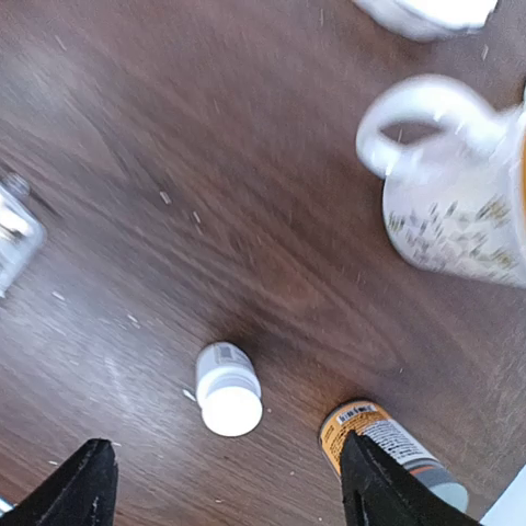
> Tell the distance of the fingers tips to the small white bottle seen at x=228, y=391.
7.7 cm.
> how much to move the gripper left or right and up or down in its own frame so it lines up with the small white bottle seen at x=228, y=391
Right: 0.1 cm and down: 3.8 cm.
